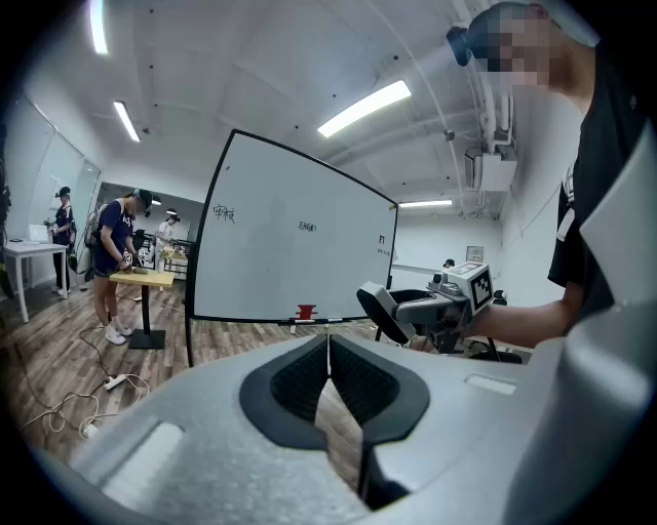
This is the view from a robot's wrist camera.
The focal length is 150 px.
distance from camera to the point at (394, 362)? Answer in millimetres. 67 mm.
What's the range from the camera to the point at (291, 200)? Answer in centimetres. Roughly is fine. 77 cm.
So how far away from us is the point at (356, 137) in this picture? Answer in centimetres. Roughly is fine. 260 cm.
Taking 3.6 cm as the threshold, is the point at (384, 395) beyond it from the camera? Yes.
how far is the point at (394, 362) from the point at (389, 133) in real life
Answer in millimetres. 3356 mm.
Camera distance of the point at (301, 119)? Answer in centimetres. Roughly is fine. 237 cm.
